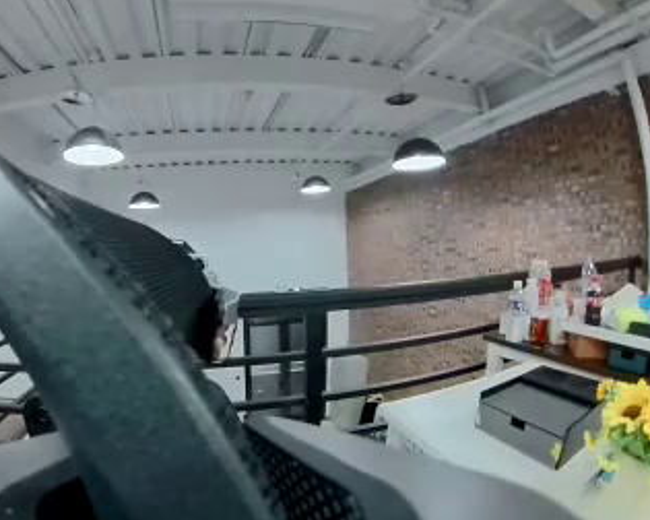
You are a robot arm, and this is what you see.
Point 75,23 lies at roughly 1.51 m from the camera.
The distance between the lens and point 258,333 is 6.89 m.
The estimated depth of point 457,426 from the camera is 0.64 m.
